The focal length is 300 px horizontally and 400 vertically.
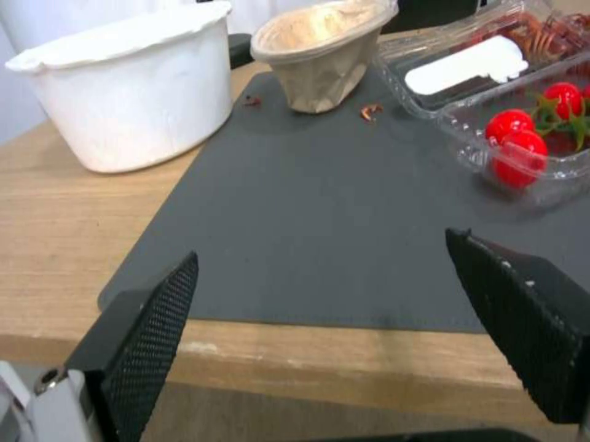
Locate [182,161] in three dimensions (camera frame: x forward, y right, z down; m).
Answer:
(0.313, -0.118, -0.050)

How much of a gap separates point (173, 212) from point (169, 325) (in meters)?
0.166

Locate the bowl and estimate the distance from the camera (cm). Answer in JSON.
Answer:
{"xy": [319, 61], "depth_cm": 28.3}

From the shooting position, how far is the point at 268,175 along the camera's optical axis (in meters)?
0.265

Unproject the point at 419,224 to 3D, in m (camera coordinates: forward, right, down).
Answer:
(0.193, 0.081, -0.001)

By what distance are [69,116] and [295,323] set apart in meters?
0.267

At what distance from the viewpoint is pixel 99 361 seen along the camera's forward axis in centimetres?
6.9

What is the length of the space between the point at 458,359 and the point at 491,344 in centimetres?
1.7

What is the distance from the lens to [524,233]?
17.5cm

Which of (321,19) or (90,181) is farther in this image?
(321,19)

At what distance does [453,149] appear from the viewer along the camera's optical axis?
0.248 m

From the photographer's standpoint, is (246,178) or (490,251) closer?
(490,251)

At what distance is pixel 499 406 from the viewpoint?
0.123 m

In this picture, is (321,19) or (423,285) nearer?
(423,285)

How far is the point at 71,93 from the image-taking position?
0.852 ft

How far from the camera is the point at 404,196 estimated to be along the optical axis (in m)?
0.215

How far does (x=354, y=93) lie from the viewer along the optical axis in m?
0.362

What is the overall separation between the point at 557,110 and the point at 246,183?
0.819 feet
